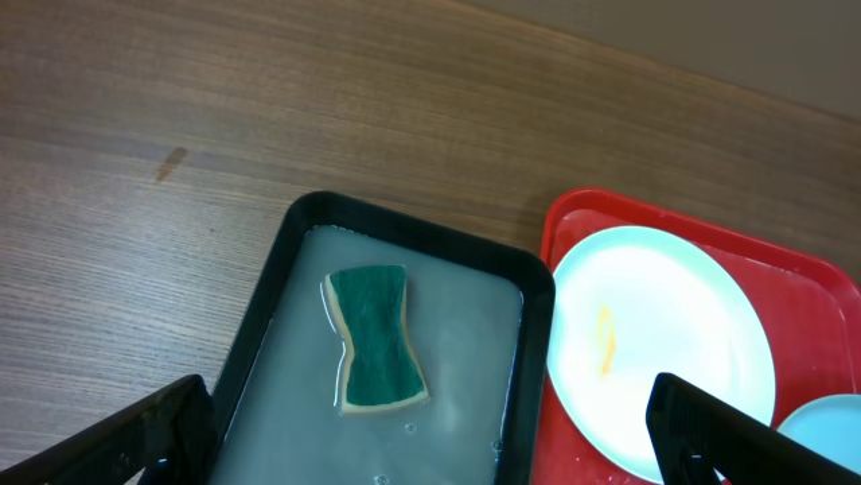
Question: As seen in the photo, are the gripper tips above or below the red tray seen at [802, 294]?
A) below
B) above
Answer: A)

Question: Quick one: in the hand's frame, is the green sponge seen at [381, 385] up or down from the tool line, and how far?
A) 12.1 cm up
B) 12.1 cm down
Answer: B)

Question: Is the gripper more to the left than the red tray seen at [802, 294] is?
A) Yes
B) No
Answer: A)

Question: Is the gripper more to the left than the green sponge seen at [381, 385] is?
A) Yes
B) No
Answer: B)

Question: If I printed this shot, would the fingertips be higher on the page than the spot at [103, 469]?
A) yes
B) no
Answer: A)

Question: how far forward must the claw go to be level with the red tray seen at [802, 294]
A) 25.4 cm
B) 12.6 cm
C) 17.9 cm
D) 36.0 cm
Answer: A)

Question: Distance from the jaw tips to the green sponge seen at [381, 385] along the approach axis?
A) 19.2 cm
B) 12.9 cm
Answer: B)

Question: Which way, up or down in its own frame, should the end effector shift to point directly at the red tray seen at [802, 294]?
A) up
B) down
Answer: B)

